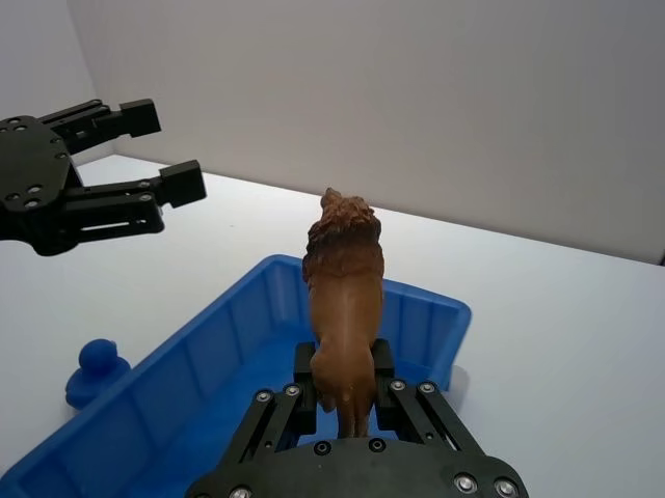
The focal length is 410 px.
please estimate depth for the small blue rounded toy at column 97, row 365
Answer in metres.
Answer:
0.317 metres
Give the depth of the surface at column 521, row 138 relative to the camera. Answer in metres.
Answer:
0.460 metres
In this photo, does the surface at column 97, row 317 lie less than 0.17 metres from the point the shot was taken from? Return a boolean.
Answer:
False
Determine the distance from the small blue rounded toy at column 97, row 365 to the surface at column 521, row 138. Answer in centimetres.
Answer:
47.4 centimetres
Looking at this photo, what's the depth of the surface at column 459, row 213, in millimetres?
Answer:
540 millimetres
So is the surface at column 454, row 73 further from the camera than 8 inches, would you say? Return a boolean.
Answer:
True
